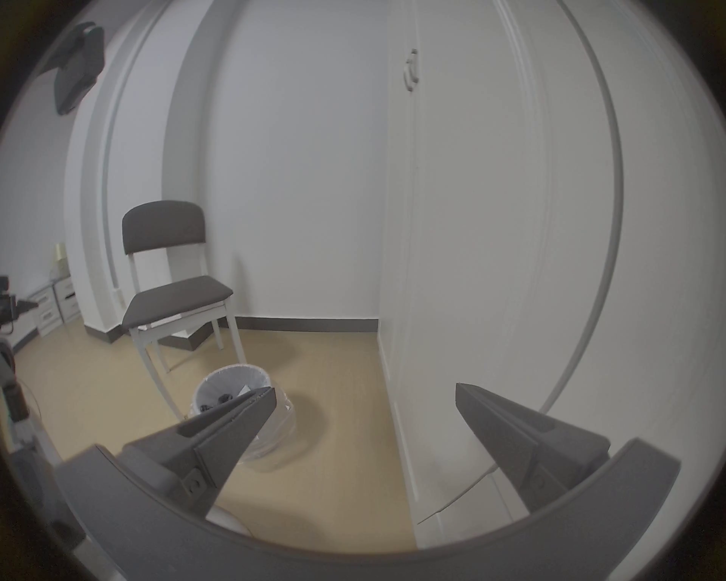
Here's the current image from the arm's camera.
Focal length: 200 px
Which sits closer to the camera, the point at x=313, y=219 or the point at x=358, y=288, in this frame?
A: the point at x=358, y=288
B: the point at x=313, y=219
B

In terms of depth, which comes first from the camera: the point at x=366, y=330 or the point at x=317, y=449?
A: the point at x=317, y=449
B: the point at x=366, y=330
A

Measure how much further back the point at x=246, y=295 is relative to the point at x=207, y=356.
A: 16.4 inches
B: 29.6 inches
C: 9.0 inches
C

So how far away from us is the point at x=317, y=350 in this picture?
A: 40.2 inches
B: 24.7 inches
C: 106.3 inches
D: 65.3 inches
A

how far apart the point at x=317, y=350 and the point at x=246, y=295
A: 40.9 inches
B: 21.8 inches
B

